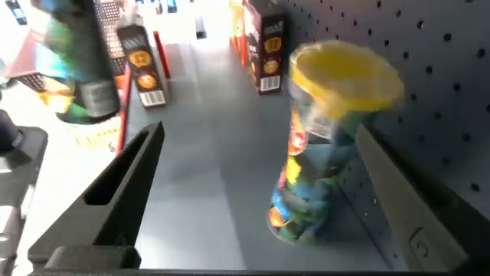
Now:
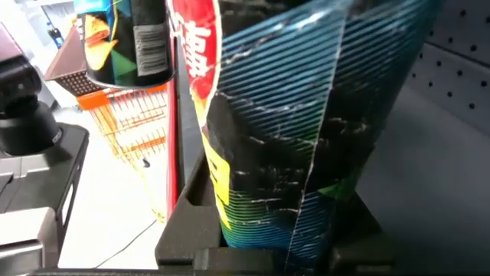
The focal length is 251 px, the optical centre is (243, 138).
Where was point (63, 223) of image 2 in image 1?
[23, 218]
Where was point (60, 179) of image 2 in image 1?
[19, 180]
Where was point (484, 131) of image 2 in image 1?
hidden
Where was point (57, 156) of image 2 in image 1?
[17, 159]
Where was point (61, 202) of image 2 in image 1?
[20, 200]
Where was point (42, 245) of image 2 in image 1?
[7, 237]
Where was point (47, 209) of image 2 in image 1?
[11, 207]
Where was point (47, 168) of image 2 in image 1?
[9, 170]
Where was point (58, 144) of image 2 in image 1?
[19, 147]
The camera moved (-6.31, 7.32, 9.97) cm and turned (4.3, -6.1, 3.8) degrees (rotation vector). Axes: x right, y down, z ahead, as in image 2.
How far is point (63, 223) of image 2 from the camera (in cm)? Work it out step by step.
In image 1: (23, 218)
Lens distortion: small
Corrected for the turn = (23, 218) rotated by (-4.3, 6.1, -3.8) degrees = (67, 245)
Disparity in y = 245 − 223 = 22 px
Pixels from centre = 245 − 138 = 107 px
Depth = (focal length × move down − pixels from centre × move ahead) / disparity = (251 × 7.32 − 107 × 9.97) / 22 = (1837.32 − 1066.79) / 22 = 770.53 / 22 = 35.0 cm
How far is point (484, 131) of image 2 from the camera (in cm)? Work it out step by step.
In image 1: hidden, so can't triangulate
Depth by eye ≈ 23.4 cm
